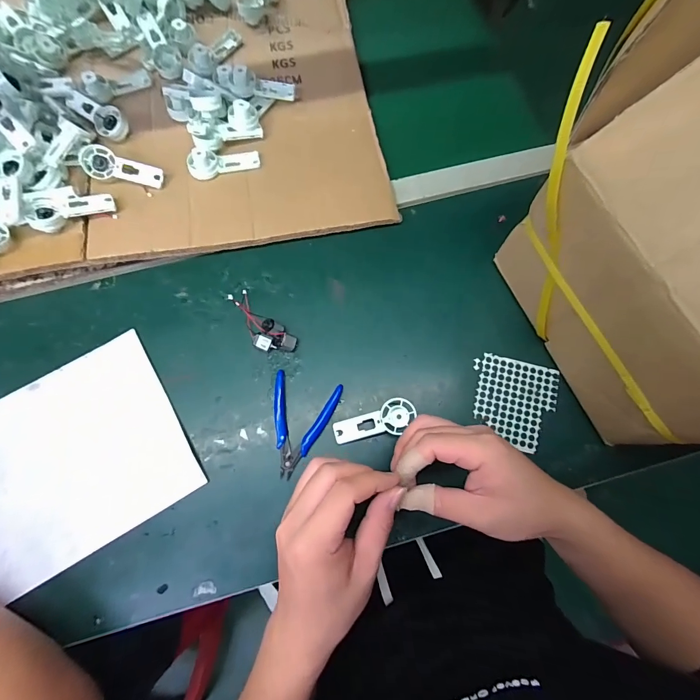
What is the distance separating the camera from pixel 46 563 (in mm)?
384

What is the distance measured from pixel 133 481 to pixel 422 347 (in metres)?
0.367

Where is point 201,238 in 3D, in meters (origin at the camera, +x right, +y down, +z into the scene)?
(-0.188, -0.141, 0.467)

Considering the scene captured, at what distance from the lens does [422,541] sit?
472mm

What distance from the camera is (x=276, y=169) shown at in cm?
50.4

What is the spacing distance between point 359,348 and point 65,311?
36.9cm

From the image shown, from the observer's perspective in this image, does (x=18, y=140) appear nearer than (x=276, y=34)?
Yes

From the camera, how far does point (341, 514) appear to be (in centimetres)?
26.4

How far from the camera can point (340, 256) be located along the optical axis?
1.607 feet

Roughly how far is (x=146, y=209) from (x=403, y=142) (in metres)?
0.368

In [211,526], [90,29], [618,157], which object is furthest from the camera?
[90,29]

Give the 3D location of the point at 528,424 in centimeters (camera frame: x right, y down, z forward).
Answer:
(21.1, 8.8, 43.4)

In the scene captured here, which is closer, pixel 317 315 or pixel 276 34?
pixel 317 315

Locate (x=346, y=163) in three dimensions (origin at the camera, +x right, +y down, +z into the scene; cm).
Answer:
(-0.5, -25.8, 51.0)

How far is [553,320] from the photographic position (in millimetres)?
416

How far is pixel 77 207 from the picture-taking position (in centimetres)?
44.3

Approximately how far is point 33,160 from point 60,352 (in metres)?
0.234

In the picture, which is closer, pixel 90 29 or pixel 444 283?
pixel 444 283

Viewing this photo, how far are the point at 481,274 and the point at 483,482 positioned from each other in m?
0.283

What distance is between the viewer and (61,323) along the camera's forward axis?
0.453 m

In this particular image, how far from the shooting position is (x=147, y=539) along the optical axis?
0.396 metres

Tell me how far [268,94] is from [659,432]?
63.3 cm

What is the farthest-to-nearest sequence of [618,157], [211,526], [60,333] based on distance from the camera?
[60,333], [211,526], [618,157]
